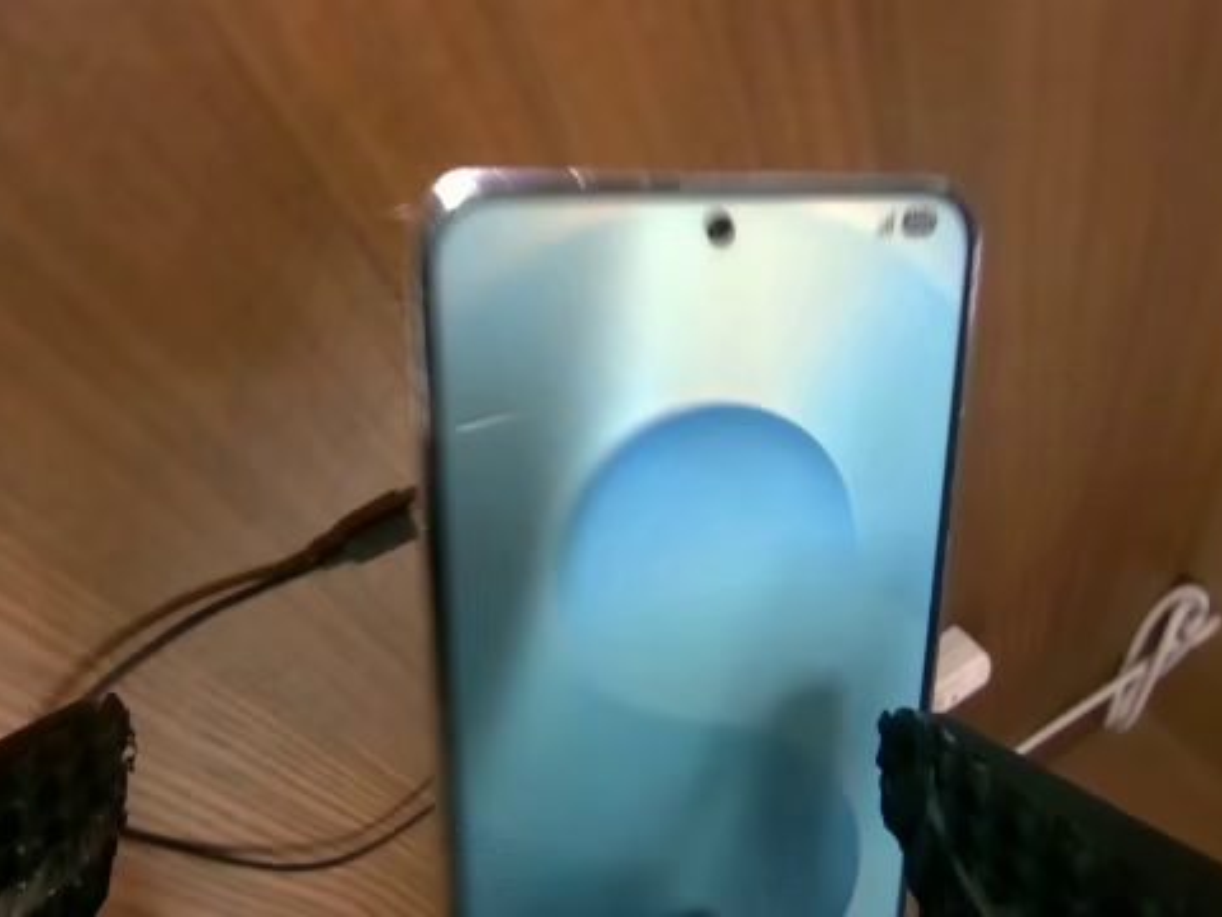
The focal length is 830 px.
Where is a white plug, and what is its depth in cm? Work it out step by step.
Position in the image: (961, 658)
Opposite edges: (960, 701), (967, 635)
Size in pixels = √((967 - 960)² + (701 - 635)²) = 66 px
Actual size ≈ 4.1 cm
Depth = focal length · actual size / size in pixels = 830 · 4.1 / 66 = 51.6 cm
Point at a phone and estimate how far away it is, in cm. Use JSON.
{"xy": [696, 332], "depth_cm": 9.6}
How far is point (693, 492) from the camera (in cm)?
10.1
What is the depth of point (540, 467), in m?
0.09
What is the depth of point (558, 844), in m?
0.11
